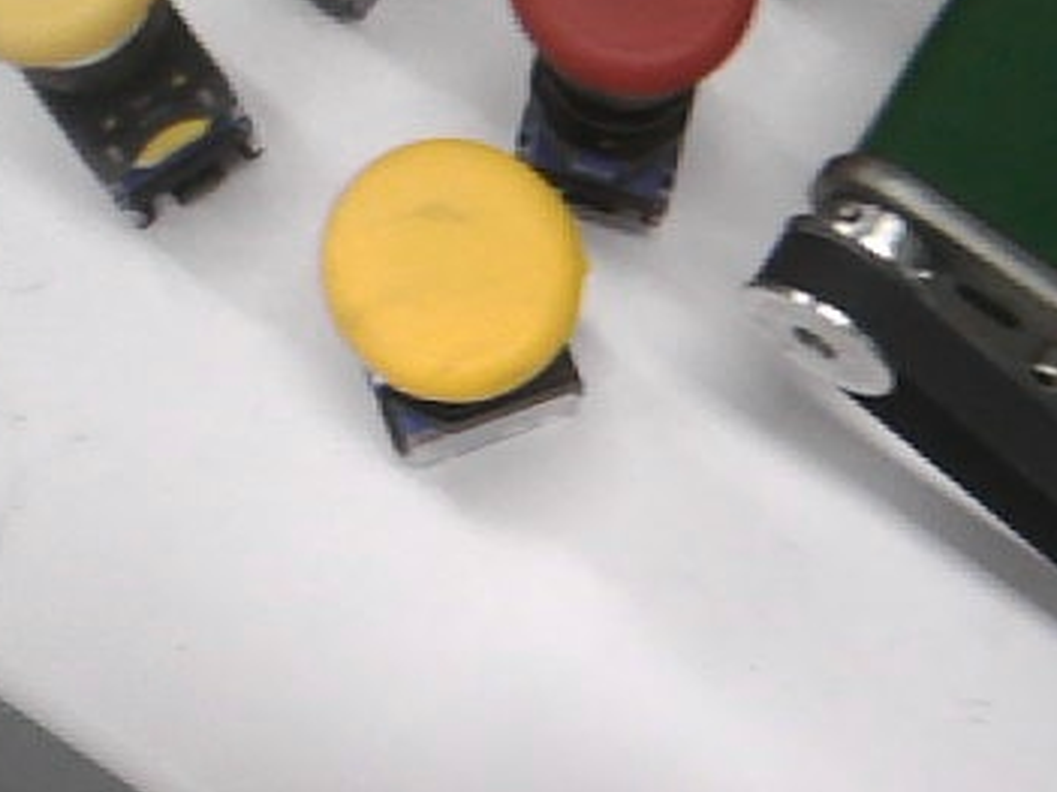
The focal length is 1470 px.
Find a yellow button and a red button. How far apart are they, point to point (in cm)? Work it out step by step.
Yellow button: at (453, 251), depth ≈ 21.3 cm
Red button: at (633, 25), depth ≈ 21.7 cm
Gap in the image plane ≈ 4.3 cm
Depth gap = 21.7 - 21.3 = 0.4 cm
Total distance = √(gap in the image plane² + depth gap²) = √(4.3² + 0.4²) = 4.3 cm
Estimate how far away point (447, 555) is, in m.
0.28
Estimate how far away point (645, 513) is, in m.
0.29
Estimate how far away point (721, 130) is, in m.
0.29
